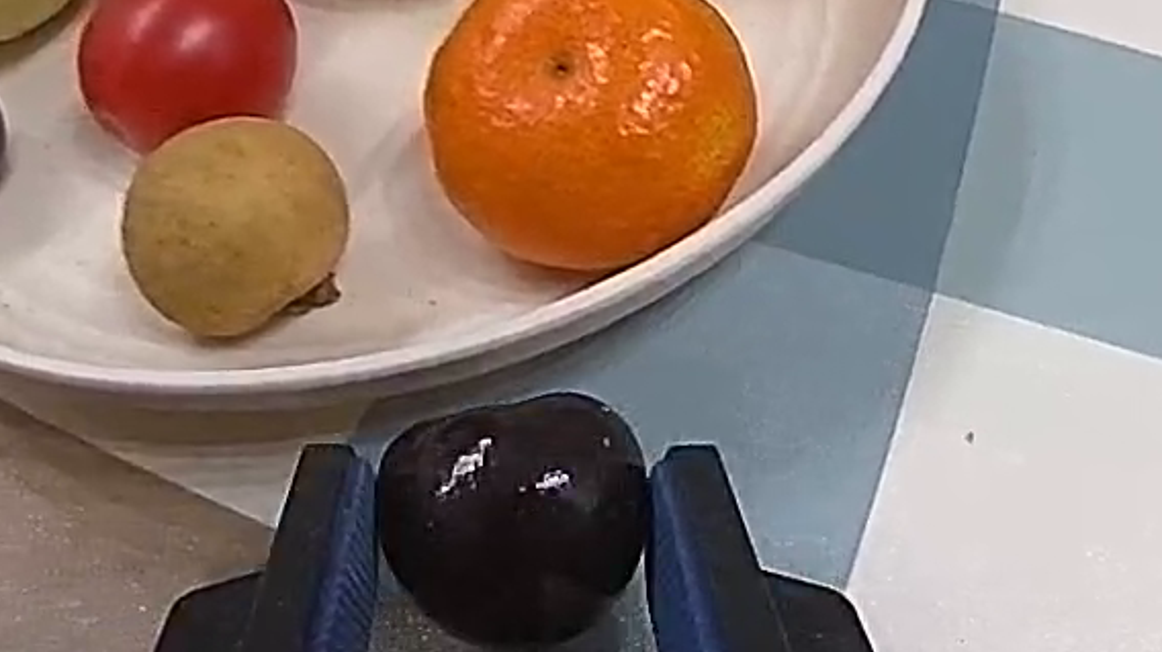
Someone sharing the camera's viewpoint is told to glance toward the longan. With 12 o'clock straight ahead, should they glance nearer 9 o'clock or 3 o'clock?
[A] 3 o'clock
[B] 9 o'clock
B
Suppose the picture is mirrored top-to-bottom. Is the dark cherry at pixel (514,520) then to the right or left of the longan?
[A] left
[B] right
B
